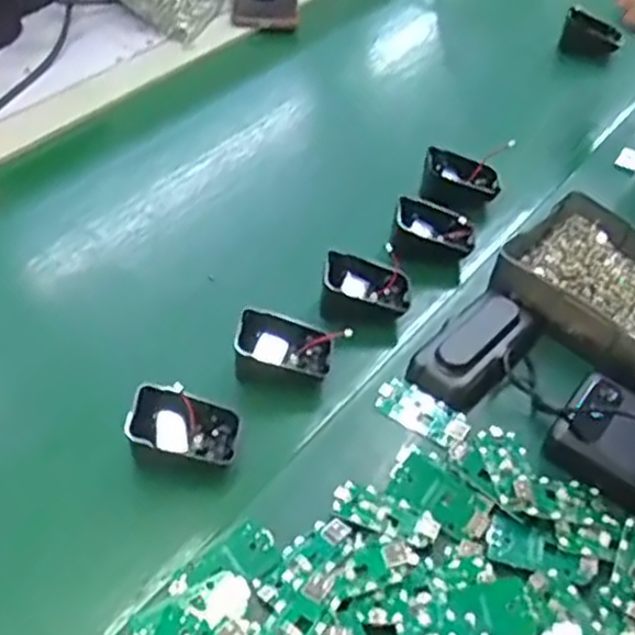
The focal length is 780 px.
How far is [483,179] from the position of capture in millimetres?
710

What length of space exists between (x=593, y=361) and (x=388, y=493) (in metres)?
0.196

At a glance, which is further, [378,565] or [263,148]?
[263,148]

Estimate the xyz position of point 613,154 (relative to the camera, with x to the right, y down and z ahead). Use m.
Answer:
(0.312, -0.172, 0.834)

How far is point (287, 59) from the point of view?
38.28 inches

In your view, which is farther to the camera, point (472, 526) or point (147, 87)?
point (147, 87)

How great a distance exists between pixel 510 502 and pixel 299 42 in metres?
0.680

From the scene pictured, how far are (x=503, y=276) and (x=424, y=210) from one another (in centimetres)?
9.7

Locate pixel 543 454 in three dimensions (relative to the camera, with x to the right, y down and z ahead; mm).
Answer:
(151, 92, 530)

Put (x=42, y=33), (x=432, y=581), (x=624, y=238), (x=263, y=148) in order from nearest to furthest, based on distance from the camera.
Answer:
(x=432, y=581) < (x=624, y=238) < (x=263, y=148) < (x=42, y=33)

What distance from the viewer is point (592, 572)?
0.466 m

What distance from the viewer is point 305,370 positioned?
54.3 cm

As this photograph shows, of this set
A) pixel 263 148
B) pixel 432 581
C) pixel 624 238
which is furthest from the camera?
pixel 263 148

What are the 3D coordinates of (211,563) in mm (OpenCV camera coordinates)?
(-60, 140, 446)

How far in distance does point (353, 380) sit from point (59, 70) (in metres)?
0.492

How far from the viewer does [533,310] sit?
59.7 cm

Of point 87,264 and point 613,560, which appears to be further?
point 87,264

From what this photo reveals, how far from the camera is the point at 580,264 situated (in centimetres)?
63.3

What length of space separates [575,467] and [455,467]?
7.8 centimetres

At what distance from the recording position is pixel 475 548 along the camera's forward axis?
47.0cm

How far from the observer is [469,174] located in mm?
714

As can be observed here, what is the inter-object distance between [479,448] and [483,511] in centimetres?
4.7

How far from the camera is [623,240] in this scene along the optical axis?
2.076 feet
